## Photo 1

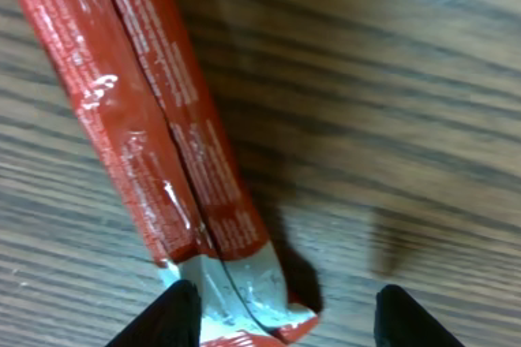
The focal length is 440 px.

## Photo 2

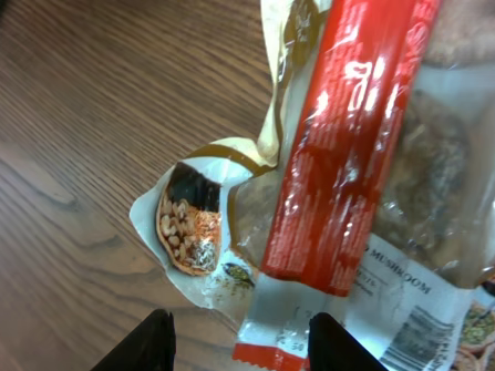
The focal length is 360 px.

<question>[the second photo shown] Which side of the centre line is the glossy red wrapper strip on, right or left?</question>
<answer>right</answer>
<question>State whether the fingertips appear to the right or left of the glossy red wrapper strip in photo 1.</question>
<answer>right</answer>
